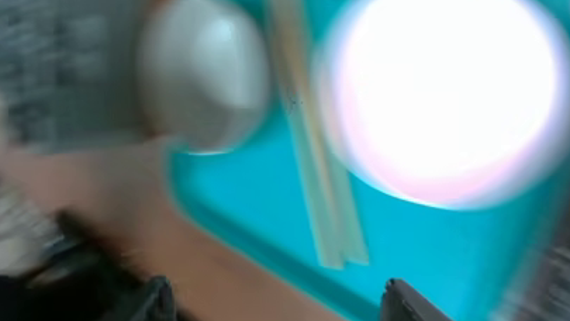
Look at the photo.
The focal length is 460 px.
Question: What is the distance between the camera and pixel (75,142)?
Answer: Pixel (75,142) sits about 438 mm away.

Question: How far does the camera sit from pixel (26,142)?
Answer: Depth: 437 mm.

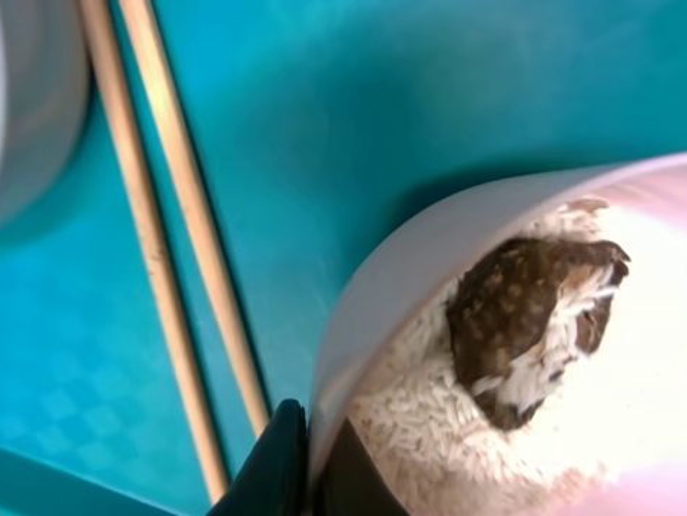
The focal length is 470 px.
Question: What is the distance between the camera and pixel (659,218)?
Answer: Pixel (659,218) sits about 104 mm away.

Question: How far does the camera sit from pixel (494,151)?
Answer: Depth: 125 mm.

